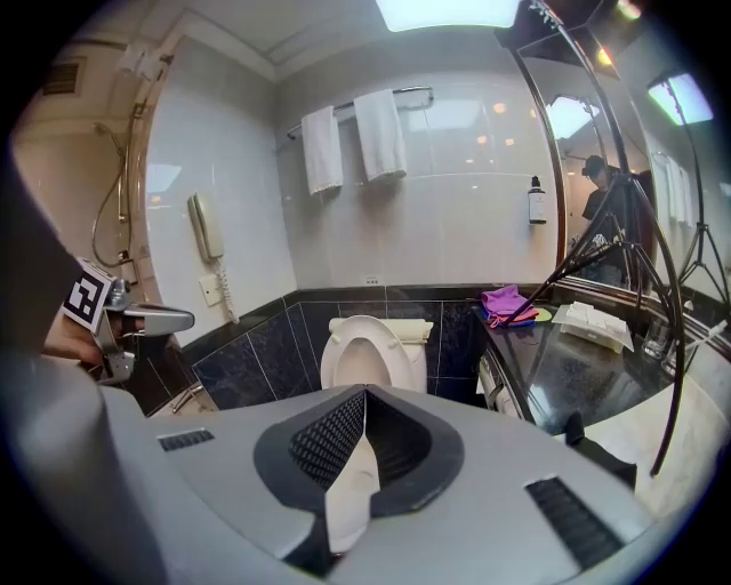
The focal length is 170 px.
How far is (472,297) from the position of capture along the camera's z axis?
0.61 meters

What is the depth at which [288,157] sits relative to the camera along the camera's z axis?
637 millimetres

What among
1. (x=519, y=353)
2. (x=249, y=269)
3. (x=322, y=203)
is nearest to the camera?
(x=519, y=353)

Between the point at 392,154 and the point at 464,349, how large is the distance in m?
0.80

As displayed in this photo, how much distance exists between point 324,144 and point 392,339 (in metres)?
0.73

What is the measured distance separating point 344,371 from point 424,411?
2.039 ft

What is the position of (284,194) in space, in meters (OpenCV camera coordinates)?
(-0.389, -0.492, 0.707)

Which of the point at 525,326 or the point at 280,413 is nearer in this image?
the point at 280,413

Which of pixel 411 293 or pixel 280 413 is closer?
pixel 280 413

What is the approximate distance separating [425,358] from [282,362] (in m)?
0.67

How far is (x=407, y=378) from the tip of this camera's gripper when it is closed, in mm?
513

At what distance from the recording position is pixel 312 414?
0.225 feet

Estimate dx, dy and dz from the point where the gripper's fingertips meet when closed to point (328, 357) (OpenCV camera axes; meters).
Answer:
(-0.139, 0.174, 0.528)

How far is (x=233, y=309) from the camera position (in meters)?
0.47

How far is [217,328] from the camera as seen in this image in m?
0.46

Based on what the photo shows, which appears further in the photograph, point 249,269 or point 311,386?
point 311,386

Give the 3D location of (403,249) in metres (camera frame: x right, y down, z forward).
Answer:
(0.143, -0.185, 0.640)

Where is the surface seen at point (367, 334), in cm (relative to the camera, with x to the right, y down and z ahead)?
(0.2, 12.3, 57.8)

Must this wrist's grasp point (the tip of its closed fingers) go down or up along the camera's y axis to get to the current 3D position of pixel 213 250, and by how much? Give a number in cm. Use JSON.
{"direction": "up", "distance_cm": 19.2}

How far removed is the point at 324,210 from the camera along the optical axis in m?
0.68

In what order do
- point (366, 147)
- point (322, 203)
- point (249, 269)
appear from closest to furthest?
point (366, 147), point (249, 269), point (322, 203)

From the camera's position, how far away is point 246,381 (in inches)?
21.65

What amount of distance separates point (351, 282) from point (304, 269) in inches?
9.92

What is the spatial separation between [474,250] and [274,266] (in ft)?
2.70

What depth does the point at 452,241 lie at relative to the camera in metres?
0.58

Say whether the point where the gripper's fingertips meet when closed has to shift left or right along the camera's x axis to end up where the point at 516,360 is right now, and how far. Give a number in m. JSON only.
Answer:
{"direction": "right", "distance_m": 0.367}

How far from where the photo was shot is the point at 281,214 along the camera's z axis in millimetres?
736
